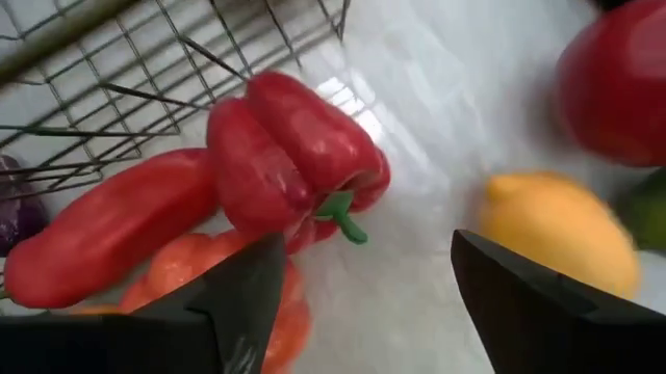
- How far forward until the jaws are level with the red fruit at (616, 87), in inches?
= 1.7
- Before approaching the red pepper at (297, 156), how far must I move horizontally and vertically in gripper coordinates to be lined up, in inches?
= 1.0 to the left and 0.9 up
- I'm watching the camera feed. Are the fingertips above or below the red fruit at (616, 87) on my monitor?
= below
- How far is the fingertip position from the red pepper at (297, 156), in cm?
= 4.2
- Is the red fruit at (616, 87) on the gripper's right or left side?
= right
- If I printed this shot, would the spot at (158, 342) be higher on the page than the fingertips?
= no
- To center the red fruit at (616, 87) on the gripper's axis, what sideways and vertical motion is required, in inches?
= 4.0 to the right and 1.8 up
